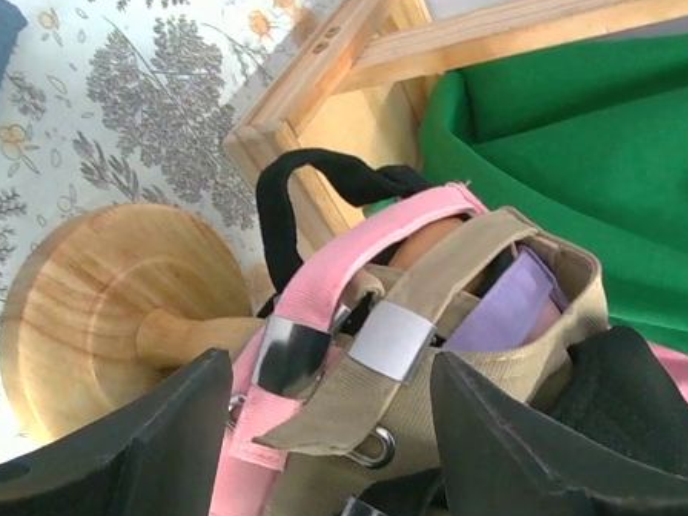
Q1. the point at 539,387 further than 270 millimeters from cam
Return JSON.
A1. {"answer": false}

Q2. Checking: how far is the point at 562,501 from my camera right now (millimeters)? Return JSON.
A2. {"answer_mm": 63}

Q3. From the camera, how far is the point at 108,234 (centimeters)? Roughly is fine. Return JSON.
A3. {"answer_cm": 31}

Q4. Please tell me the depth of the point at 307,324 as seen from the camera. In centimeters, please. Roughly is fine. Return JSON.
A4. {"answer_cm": 17}

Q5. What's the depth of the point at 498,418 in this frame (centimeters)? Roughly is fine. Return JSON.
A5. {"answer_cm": 10}

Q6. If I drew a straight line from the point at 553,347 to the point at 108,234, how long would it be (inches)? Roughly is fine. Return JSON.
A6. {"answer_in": 9}

